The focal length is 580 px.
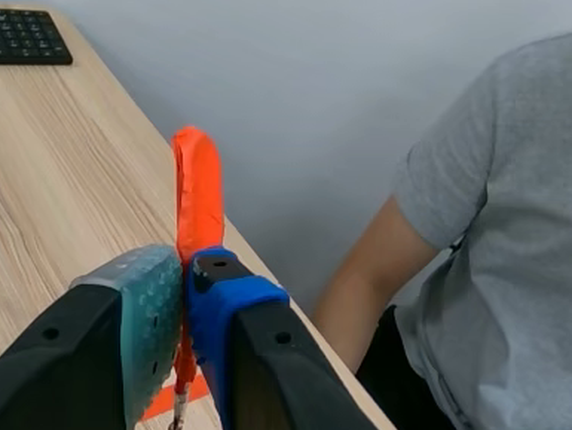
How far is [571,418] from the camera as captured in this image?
0.642 m

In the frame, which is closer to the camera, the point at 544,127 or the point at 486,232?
the point at 544,127

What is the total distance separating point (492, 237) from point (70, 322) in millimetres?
644

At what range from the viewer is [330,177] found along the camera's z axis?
101.0 cm

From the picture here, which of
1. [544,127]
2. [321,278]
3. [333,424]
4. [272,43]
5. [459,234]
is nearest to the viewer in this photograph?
[333,424]

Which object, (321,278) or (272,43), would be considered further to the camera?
(321,278)

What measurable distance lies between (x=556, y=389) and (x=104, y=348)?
67.5 cm

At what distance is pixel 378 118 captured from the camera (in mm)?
938

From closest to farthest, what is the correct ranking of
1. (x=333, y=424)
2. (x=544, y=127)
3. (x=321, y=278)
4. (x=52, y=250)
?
1. (x=333, y=424)
2. (x=52, y=250)
3. (x=544, y=127)
4. (x=321, y=278)

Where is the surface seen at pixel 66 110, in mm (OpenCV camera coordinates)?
(-265, -125, 690)

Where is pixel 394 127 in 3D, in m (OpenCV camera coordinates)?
(0.169, -0.137, 0.946)

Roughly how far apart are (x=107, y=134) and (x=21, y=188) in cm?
14.5

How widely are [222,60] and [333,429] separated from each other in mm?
879

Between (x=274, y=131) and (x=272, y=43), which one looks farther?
(x=274, y=131)

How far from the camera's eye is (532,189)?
62.6 centimetres

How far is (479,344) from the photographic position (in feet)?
2.317

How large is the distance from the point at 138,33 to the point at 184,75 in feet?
0.301

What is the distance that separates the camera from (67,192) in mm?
585

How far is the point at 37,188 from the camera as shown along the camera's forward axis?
0.575 metres

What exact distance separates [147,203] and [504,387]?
1.500 ft

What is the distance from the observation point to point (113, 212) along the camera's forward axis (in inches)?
23.12

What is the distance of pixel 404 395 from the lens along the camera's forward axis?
769 millimetres

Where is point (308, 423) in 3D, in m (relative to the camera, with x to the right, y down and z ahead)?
(0.003, 0.025, 0.070)
